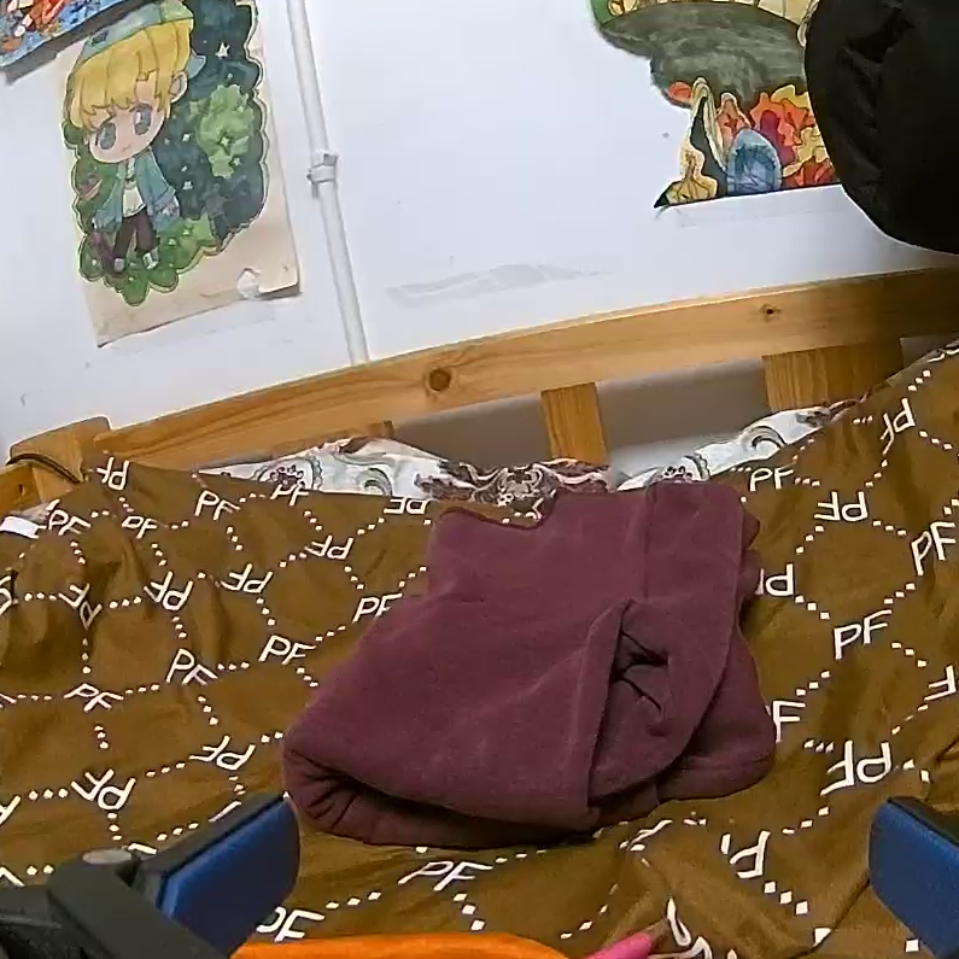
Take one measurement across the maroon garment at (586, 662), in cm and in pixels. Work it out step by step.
Actual span ≈ 20.3 cm
Endpoints: (310, 701), (743, 641)
Span in pixels = sqrt((743 - 310)^2 + (701 - 641)^2) = 437 px
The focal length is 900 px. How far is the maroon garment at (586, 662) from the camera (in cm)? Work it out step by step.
Depth = focal length * actual span / span in pixels = 900 * 20.3 / 437 = 41.8 cm
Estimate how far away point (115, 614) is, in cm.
53.8
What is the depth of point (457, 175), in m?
0.744
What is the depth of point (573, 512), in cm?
56.2
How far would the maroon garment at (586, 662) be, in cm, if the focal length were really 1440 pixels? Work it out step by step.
Depth = focal length * actual span / span in pixels = 1440 * 20.3 / 437 = 66.9 cm
